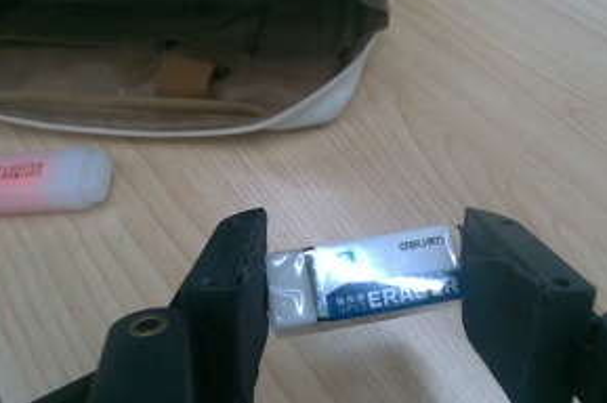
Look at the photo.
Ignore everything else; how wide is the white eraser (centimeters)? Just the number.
1.6

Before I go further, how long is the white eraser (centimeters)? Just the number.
3.6

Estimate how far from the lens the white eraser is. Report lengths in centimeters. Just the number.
8.5

